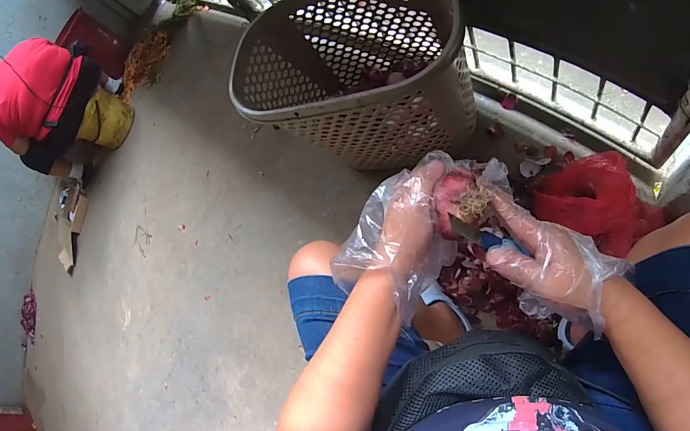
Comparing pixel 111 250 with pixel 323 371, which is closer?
pixel 323 371

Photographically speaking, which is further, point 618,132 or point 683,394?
point 618,132

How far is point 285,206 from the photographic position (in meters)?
1.053

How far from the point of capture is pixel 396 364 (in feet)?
1.382

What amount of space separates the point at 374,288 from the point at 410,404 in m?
0.132

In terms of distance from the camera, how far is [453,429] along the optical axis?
26.5 cm

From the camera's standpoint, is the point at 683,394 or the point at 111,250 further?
the point at 111,250

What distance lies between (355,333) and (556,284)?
0.168m

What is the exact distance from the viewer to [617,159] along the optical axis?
521 mm

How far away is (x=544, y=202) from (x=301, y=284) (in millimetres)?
498

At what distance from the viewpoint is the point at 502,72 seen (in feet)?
2.578

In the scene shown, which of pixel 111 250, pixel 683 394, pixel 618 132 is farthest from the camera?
pixel 111 250

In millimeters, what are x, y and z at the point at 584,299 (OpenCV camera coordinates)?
(179, 62, 234)

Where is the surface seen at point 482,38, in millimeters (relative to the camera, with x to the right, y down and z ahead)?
(362, -511, 919)

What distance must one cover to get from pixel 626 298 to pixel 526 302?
0.285 ft

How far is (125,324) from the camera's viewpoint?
1.348m

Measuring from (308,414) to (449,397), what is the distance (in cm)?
13.6

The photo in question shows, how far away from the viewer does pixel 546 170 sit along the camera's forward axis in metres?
0.746

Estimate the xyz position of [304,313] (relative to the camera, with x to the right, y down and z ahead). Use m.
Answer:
(-0.053, 0.122, 0.460)

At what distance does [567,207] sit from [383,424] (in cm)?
49.1

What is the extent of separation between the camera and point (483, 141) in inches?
32.22

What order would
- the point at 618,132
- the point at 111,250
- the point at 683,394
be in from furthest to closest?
the point at 111,250 > the point at 618,132 > the point at 683,394

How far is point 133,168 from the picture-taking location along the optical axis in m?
1.560
